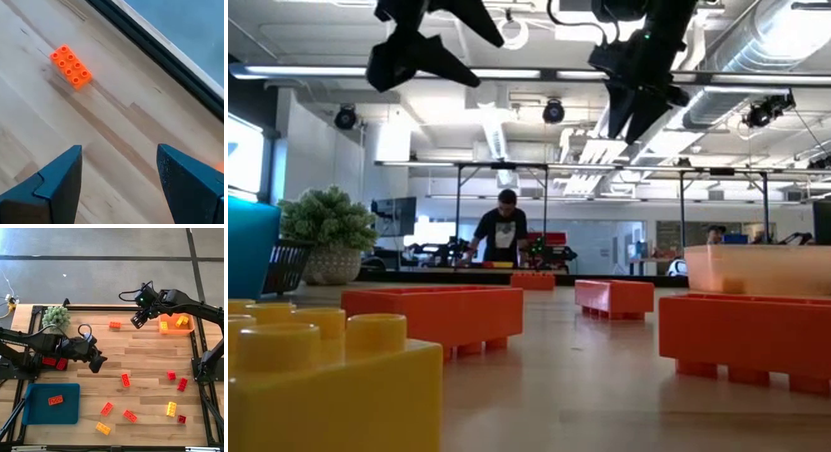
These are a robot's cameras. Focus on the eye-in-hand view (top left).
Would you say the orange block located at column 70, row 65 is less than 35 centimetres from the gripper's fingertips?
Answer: yes
